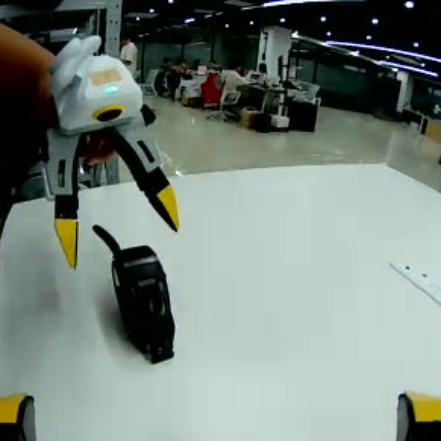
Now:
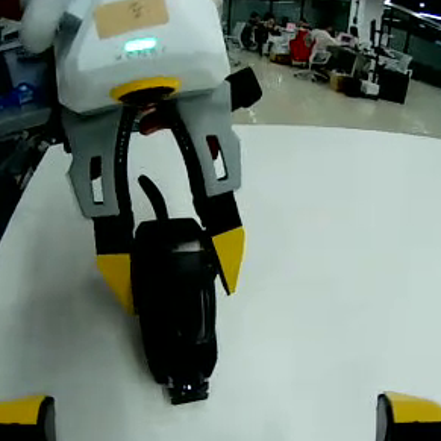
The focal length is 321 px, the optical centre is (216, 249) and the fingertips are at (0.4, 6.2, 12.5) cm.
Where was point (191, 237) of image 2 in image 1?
[147, 254]
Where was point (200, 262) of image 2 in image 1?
[156, 268]
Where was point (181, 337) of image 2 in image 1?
[152, 311]
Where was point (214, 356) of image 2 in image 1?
[173, 328]
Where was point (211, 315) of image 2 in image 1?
[167, 301]
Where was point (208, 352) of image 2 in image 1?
[169, 323]
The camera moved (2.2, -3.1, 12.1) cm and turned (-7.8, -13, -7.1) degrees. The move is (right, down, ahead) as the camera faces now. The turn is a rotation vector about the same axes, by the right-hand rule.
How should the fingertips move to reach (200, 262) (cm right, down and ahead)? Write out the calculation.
Same point in image 1: (156, 268)
Lens distortion: small
Corrected for the turn = (156, 268) rotated by (7.8, 13, 7.1) degrees = (230, 221)
Disparity in y = 221 - 262 = -41 px
Pixels from centre = 221 - 249 = -28 px
Depth = (focal length * move down - pixels from centre * move ahead) / disparity = (321 * (-3.1) - (-28) * 12.1) / (-41) = (-995.1 - (-338.8)) / (-41) = -656.3 / (-41) = 16.0 cm
Right of the camera = (x - centre x) * depth / focal length = (200 - 216) * 16.0 / 321 = -0.8 cm
Down from the camera = (y - centre y) * depth / focal length = (262 - 249) * 16.0 / 321 = 0.6 cm
From the fingertips = (right, down, depth) - fingertips = (-0.8, 0.6, 16.0) - (0.4, 6.2, 12.5) = (-1.2, -5.6, 3.5) cm
Between the fingers? no
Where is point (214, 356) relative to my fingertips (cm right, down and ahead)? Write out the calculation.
Same point in image 1: (173, 328)
Lens distortion: small
Corrected for the turn = (173, 328) rotated by (7.8, 13, 7.1) degrees = (240, 281)
Disparity in y = 281 - 356 = -75 px
Pixels from centre = 281 - 249 = 32 px
Depth = (focal length * move down - pixels from centre * move ahead) / disparity = (321 * (-3.1) - 32 * 12.1) / (-75) = (-995.1 - 387.2) / (-75) = -1382.3 / (-75) = 18.4 cm
Right of the camera: about -0.1 cm
Down from the camera: about 6.4 cm
From the fingertips = (right, down, depth) - fingertips = (-0.1, 6.4, 18.4) - (0.4, 6.2, 12.5) = (-0.5, 0.2, 5.9) cm
Between the fingers? no
